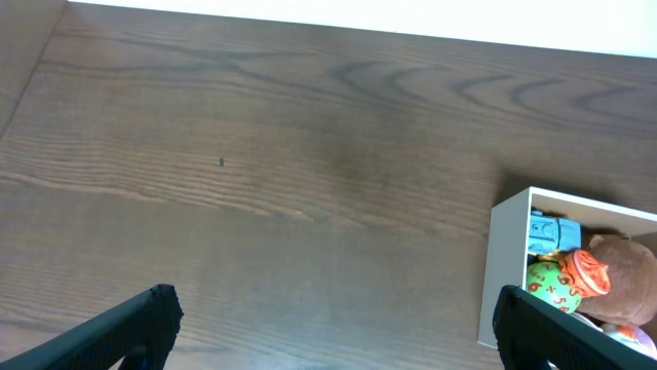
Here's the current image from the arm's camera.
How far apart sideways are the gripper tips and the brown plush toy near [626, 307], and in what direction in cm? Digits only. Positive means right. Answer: 33.3
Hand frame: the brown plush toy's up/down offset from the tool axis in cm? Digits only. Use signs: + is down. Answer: 21.4
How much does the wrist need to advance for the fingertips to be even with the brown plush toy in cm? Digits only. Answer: 20.2
